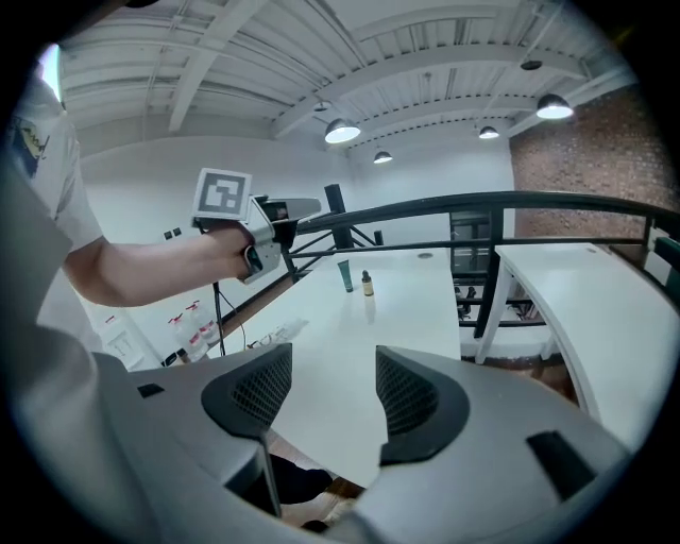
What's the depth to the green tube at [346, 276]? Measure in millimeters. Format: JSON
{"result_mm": 513}
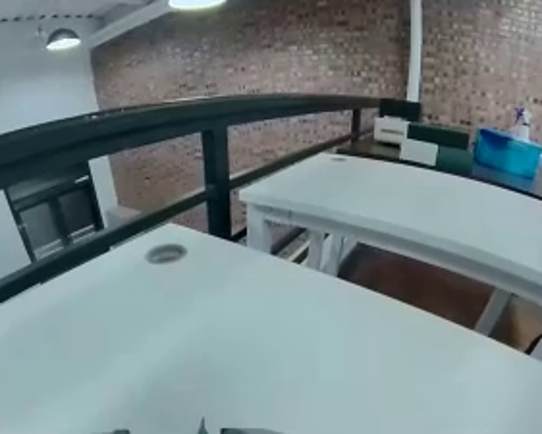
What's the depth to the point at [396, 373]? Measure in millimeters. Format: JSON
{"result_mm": 261}
